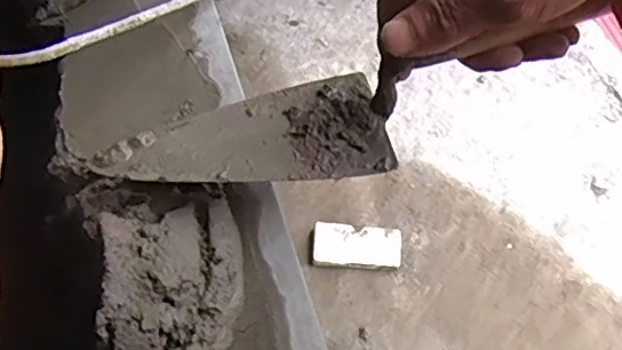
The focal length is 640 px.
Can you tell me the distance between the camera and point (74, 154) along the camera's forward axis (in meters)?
0.412

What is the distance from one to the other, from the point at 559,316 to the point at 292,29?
1109 millimetres

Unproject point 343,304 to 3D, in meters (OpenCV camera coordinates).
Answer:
(0.073, 0.291, 1.425)

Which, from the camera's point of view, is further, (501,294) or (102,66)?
(501,294)

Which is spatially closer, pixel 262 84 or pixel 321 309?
pixel 321 309

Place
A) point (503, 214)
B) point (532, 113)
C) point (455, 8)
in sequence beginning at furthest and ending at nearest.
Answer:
point (532, 113) > point (503, 214) > point (455, 8)

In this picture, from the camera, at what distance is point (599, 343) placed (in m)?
1.359

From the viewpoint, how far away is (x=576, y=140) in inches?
66.09

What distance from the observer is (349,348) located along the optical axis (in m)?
1.372

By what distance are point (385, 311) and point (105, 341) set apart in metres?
1.163

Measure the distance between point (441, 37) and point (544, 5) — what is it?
47 mm

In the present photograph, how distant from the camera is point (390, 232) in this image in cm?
149.6

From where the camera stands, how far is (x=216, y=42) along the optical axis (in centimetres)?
46.1

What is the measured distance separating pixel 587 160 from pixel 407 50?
58.86 inches

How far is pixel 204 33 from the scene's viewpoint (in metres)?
0.468

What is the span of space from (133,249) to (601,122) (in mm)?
1638

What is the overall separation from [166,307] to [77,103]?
0.614 ft

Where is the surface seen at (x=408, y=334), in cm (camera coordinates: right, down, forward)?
(21.6, 35.2, 140.4)

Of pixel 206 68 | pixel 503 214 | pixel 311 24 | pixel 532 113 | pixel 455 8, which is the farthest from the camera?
pixel 311 24

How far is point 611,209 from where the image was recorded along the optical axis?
1.563 metres

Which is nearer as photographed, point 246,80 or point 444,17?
point 444,17

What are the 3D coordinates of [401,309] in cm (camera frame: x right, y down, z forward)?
(20.3, 30.1, 142.4)

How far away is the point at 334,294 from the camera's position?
1434 millimetres
